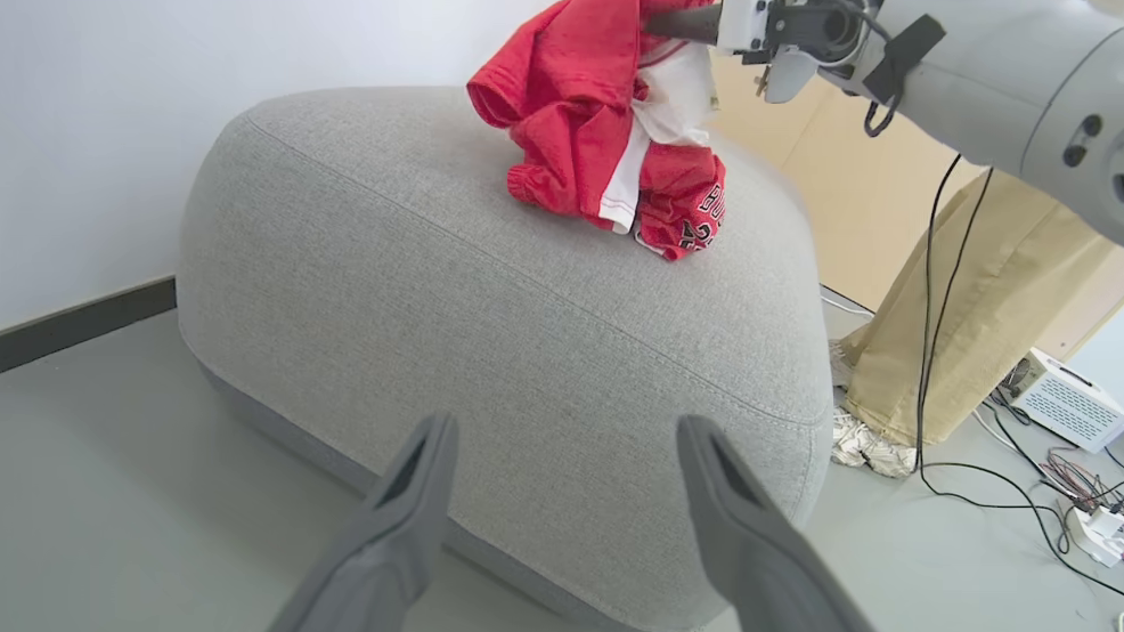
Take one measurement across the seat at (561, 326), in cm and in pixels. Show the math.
True size ≈ 54.7 cm
Edge pixels: (230, 123), (821, 487)
Apparent size = √((821 - 230)² + (487 - 123)²) = 694 px
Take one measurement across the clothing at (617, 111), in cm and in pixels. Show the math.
True size ≈ 16.6 cm
Edge pixels: (475, 111), (705, 111)
Apparent size = 705 - 475 = 230 px
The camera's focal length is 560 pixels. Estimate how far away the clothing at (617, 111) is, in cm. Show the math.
Distance = focal length · true size / apparent size = 560 · 16.6 / 230 = 40.4 cm
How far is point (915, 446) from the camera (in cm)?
109.3
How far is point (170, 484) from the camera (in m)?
0.549
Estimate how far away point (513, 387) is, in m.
0.408
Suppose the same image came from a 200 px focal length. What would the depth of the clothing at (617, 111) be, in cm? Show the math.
Distance = focal length · true size / apparent size = 200 · 16.6 / 230 = 14.4 cm
